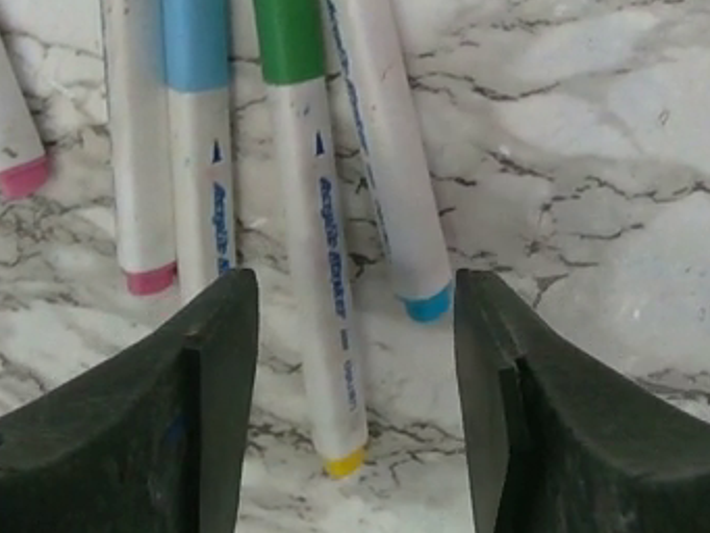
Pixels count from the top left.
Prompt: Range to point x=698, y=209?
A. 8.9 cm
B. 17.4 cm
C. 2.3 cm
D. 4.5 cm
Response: B

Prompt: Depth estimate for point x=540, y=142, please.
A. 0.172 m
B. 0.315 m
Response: A

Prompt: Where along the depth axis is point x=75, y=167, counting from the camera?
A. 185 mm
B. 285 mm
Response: A

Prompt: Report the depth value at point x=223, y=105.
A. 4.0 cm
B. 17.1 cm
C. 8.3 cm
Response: B

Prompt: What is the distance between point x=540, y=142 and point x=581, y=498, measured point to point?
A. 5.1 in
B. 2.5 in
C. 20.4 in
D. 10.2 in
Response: A

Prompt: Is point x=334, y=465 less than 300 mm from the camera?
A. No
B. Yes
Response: B

